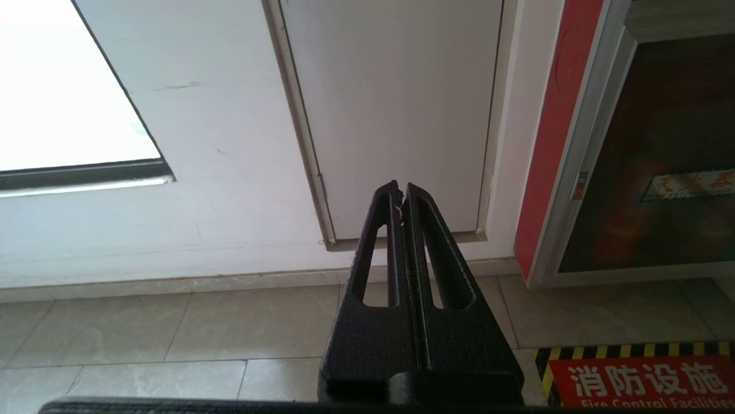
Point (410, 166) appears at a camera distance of 113 centimetres.
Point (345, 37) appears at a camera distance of 89 centimetres.
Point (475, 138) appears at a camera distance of 107 centimetres.
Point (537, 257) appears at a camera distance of 108 centimetres.
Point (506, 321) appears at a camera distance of 125 centimetres.
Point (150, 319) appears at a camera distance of 140 centimetres.
